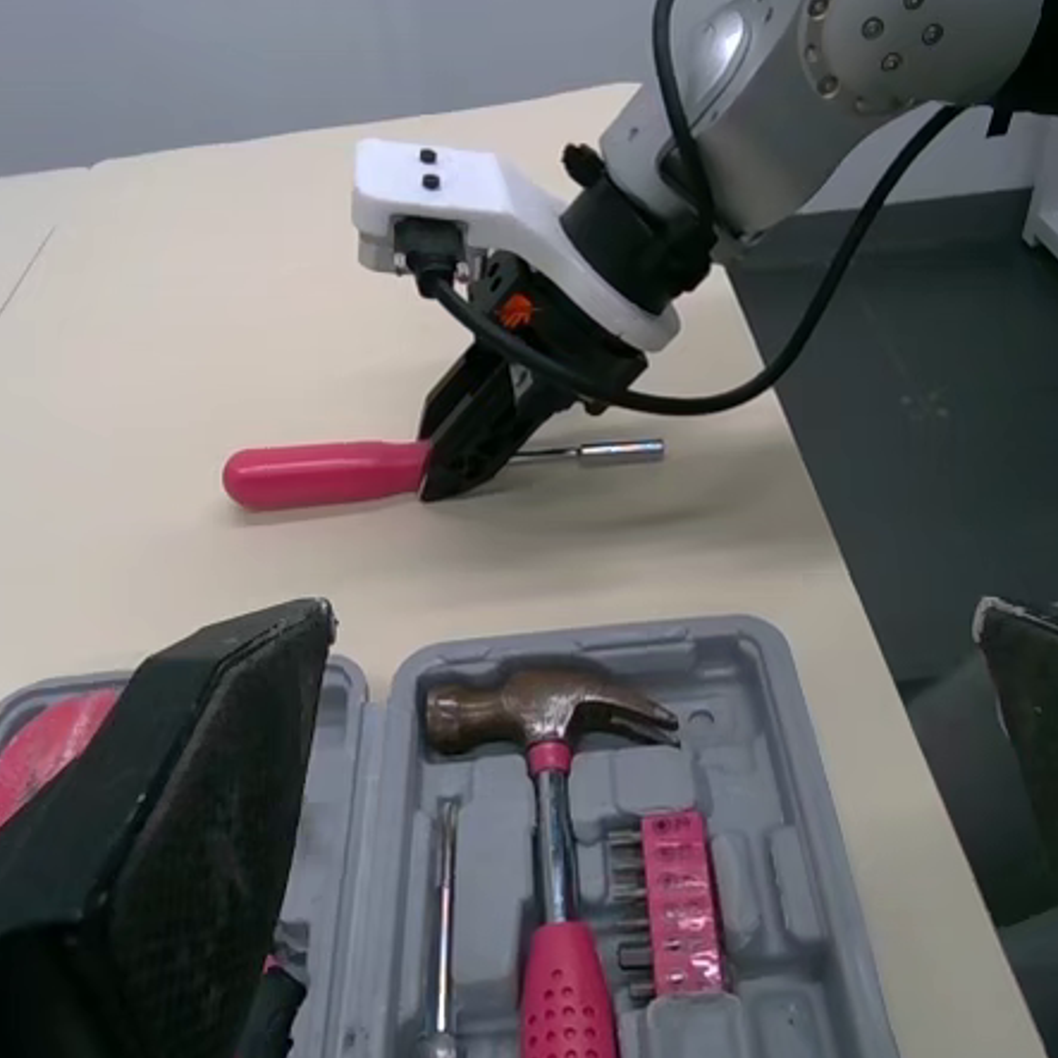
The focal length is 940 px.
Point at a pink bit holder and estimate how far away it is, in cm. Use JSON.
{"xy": [667, 901], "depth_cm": 22.8}
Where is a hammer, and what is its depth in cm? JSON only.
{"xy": [545, 734], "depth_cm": 26.2}
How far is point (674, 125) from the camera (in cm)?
27.3
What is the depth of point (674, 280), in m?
0.307
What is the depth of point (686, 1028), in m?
0.206
